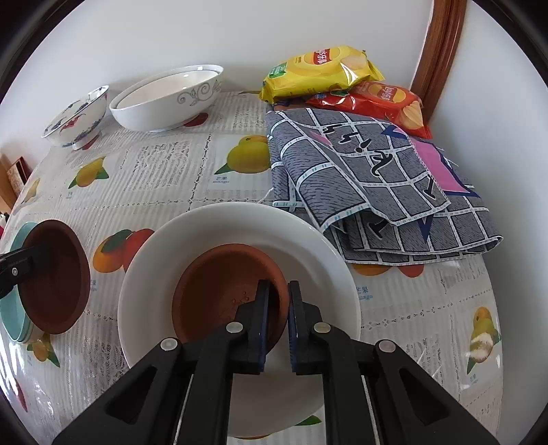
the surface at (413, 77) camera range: 12.8 in
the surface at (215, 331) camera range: 2.9 in
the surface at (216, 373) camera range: 2.1 in
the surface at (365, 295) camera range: 6.1 in
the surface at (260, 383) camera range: 4.2 in
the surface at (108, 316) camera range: 5.0 in
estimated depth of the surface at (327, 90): 10.0 in
